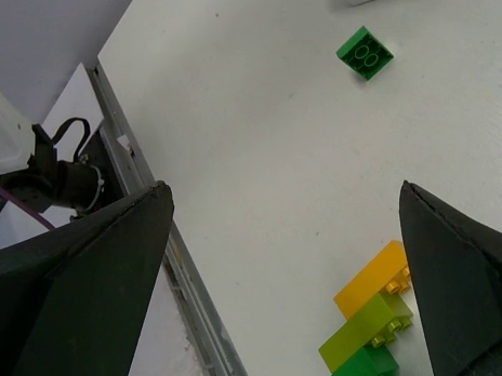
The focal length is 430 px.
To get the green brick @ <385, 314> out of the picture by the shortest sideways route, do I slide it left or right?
Right
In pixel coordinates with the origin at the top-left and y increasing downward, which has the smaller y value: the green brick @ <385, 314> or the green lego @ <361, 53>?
The green lego
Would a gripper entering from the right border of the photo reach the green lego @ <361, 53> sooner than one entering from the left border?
Yes
